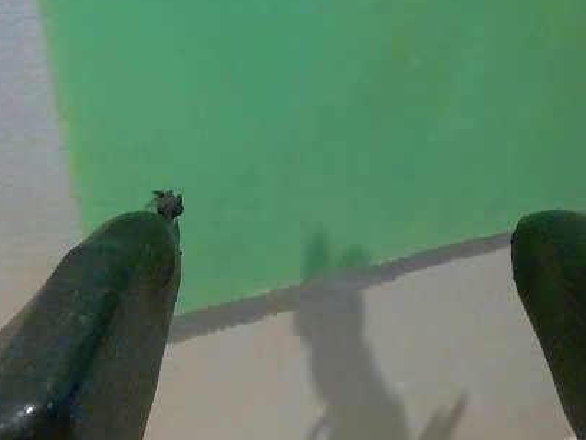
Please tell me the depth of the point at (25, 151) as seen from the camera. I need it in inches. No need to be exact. 9 in
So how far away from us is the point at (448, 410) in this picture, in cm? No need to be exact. 56 cm
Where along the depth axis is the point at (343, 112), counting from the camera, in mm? 269 mm
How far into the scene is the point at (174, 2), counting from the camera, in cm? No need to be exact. 21 cm
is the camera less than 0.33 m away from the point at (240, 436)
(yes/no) no
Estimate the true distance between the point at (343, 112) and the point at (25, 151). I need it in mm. 137 mm
